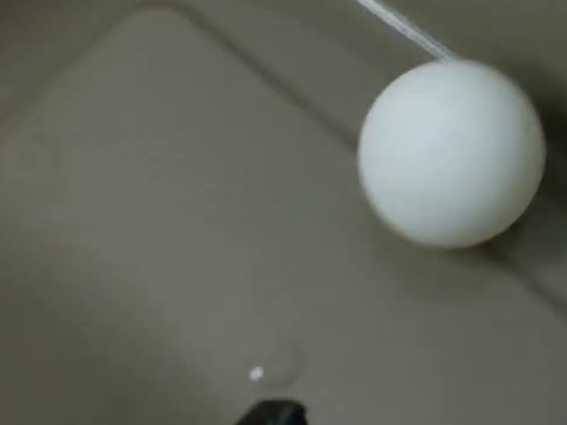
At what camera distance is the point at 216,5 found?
0.897 feet

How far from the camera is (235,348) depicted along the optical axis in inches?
9.42

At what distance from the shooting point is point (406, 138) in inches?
8.85

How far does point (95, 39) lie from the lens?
0.891 feet

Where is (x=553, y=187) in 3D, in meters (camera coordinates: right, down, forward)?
(0.063, -0.006, 0.249)

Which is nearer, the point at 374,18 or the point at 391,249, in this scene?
the point at 391,249

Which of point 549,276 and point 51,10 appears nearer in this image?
point 549,276

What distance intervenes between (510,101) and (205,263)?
0.08m

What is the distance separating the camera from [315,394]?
0.23 metres

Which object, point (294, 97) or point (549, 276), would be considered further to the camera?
point (294, 97)

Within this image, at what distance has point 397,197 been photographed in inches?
8.94

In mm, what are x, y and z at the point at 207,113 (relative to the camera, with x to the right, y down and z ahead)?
(-17, -23, 262)

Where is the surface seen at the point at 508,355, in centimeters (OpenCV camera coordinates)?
(4.9, 3.2, 23.4)

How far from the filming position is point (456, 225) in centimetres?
22.5

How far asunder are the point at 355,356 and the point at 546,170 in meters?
0.06

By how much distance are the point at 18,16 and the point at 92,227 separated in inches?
2.32

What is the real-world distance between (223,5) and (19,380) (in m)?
0.10

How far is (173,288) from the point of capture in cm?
24.5

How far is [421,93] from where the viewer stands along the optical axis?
225mm

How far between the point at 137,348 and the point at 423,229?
0.07 metres

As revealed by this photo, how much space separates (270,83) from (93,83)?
0.134 feet
